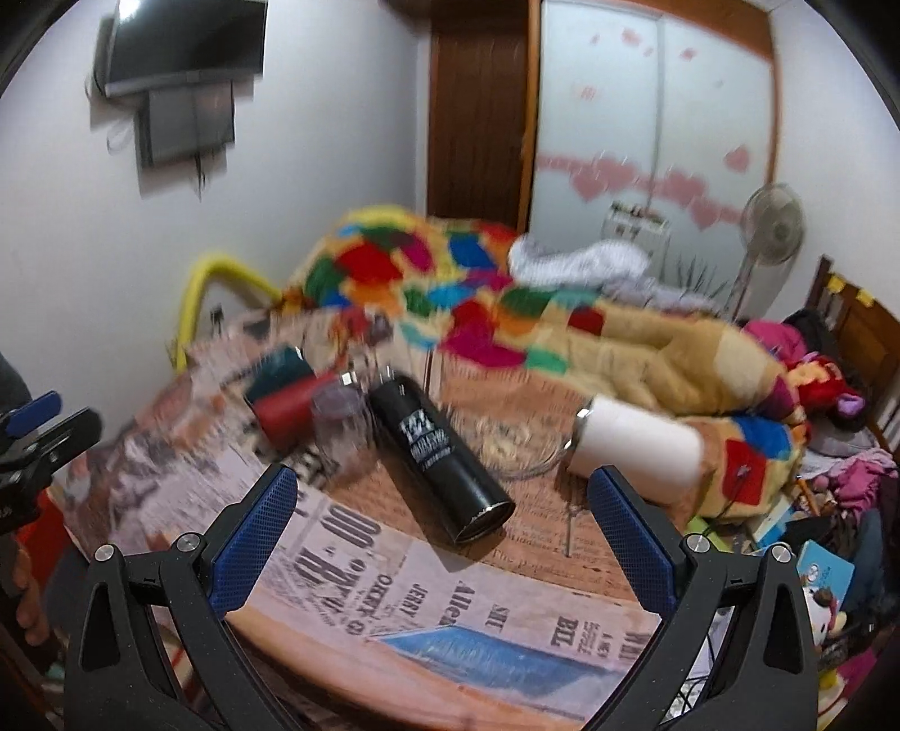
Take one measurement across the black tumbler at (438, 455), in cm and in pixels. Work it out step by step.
Actual span ≈ 5.5 cm
Edge pixels: (414, 473), (462, 438)
Span in the image = √((462 - 414)² + (473 - 438)²) = 59 px
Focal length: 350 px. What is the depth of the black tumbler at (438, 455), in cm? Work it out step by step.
Distance from the camera = focal length × actual span / span in the image = 350 × 5.5 / 59 = 32.6 cm
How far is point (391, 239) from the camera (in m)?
0.889
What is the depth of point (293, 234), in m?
1.608
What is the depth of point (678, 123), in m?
1.227
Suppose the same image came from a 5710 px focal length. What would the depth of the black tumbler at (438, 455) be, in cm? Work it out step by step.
Distance from the camera = focal length × actual span / span in the image = 5710 × 5.5 / 59 = 532.3 cm
